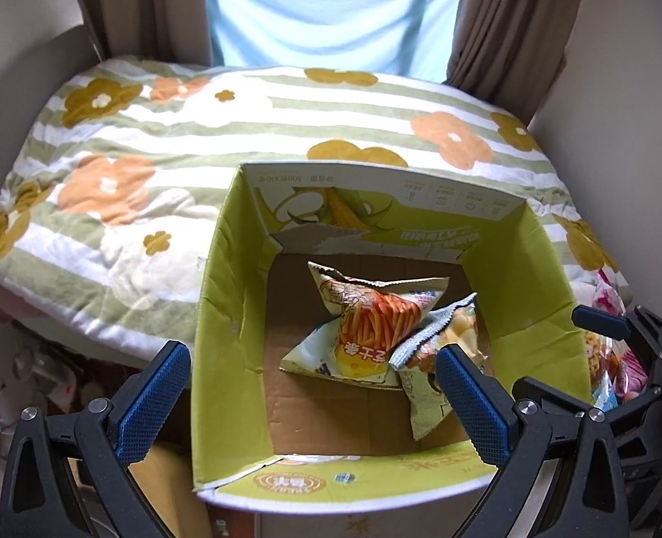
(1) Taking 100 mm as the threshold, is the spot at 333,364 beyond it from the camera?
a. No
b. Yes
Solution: b. Yes
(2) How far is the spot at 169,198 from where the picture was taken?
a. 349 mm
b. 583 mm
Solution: b. 583 mm
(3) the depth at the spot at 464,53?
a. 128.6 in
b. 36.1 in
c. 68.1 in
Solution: b. 36.1 in
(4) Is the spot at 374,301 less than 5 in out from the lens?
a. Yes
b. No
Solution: b. No
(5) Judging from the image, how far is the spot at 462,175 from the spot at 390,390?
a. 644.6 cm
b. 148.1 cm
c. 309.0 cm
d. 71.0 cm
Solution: d. 71.0 cm
